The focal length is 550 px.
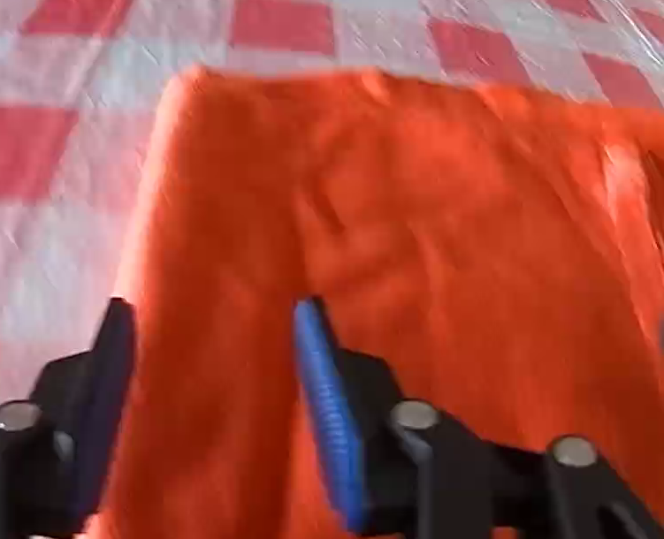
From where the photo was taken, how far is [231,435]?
0.14m

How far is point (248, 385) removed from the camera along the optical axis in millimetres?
150

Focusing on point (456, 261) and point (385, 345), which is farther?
point (456, 261)

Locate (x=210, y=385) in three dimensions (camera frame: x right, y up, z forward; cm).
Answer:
(-3.2, -3.3, 14.6)

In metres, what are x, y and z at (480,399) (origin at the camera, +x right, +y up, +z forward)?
(0.048, -0.042, 0.165)

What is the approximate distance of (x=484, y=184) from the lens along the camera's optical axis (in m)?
0.21

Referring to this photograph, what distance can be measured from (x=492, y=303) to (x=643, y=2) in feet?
1.40

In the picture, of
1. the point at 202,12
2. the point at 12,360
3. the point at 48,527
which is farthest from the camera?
the point at 202,12

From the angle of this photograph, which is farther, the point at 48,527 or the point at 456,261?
the point at 456,261

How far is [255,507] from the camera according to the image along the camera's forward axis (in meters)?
0.13

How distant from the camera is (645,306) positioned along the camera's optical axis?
0.661ft

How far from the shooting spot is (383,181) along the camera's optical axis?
0.20 meters

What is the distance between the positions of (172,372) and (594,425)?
14.0 cm

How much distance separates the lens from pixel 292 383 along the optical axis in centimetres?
15.5

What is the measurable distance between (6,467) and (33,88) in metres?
0.21

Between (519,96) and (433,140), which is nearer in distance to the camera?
(433,140)

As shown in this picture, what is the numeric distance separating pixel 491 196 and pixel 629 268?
7.2 cm

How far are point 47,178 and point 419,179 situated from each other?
14.4cm

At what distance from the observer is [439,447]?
78 millimetres

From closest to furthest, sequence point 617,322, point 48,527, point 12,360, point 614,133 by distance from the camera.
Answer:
point 48,527 → point 12,360 → point 617,322 → point 614,133

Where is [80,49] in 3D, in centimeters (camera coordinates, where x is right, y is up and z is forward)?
(-12.4, 10.9, 23.5)

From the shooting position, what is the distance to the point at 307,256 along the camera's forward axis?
179mm

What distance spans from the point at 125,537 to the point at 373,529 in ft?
0.25
